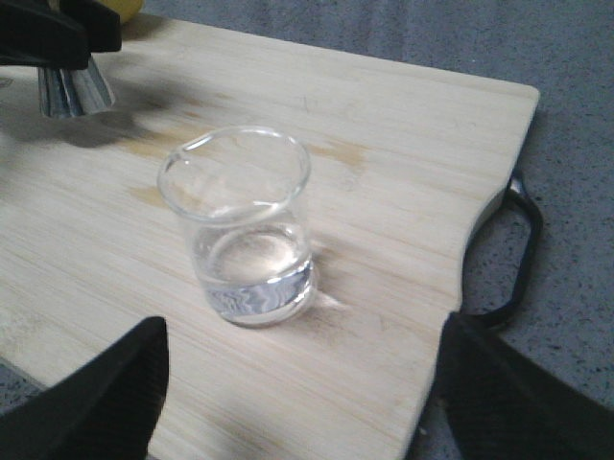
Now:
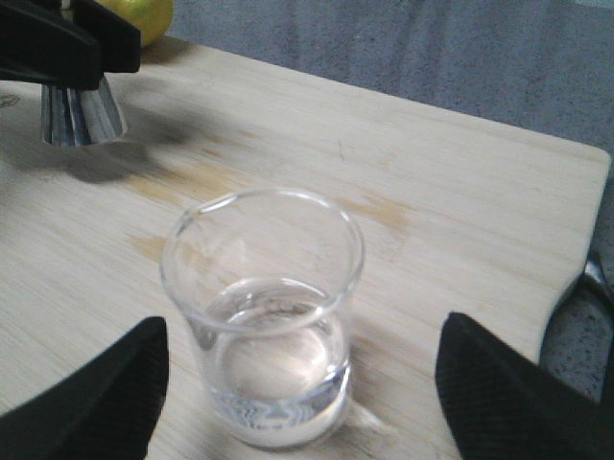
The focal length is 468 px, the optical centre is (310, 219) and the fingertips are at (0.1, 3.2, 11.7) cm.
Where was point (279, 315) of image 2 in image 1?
[256, 234]
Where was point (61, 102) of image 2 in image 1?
[56, 80]
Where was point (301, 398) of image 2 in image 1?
[275, 285]
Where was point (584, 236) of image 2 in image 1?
[510, 158]
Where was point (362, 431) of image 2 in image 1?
[324, 310]
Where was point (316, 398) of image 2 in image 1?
[287, 286]
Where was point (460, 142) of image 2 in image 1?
[411, 90]
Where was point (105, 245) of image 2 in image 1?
[107, 196]
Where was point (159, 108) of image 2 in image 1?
[142, 79]
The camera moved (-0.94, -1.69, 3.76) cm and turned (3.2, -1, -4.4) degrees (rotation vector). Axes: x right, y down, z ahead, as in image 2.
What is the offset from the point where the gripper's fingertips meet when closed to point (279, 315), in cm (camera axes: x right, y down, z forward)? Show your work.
Same point in image 1: (256, 234)
Lens distortion: small
Without the rotation = (256, 234) rotated by (-3.2, 1, 4.4) degrees = (262, 256)
Parallax in y = 256 - 315 = -59 px
Pixels from centre = 256 - 219 = 37 px
Depth = (focal length * move down - pixels from centre * move ahead) / parallax = (468 * (-1.69) - 37 * 3.76) / (-59) = (-790.92 - 139.12) / (-59) = -930.04 / (-59) = 15.8 cm
Right of the camera = (x - centre x) * depth / focal length = (279 - 310) * 15.8 / 468 = -1.0 cm
Down from the camera = (y - centre y) * depth / focal length = (315 - 219) * 15.8 / 468 = 3.2 cm
From the fingertips = (right, down, depth) - fingertips = (-1.0, 3.2, 15.8) - (0.1, 3.2, 11.7) = (-1.1, 0.0, 4.1) cm
Between the fingers? no
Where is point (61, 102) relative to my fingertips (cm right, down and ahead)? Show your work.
Same point in image 1: (56, 80)
Lens distortion: small
Without the rotation = (56, 80) rotated by (-3.2, 1, 4.4) degrees = (80, 91)
Parallax in x = 80 - 61 = 19 px
Pixels from centre = 80 - 310 = -230 px
Depth = (focal length * move right - pixels from centre * move ahead) / parallax = (468 * (-0.94) - (-230) * 3.76) / 19 = (-439.92 - (-864.8)) / 19 = 424.88 / 19 = 22.4 cm
Right of the camera: about -11.7 cm
Down from the camera: about -5.6 cm
From the fingertips = (right, down, depth) - fingertips = (-11.7, -5.6, 22.4) - (0.1, 3.2, 11.7) = (-11.8, -8.8, 10.7) cm
Between the fingers? no
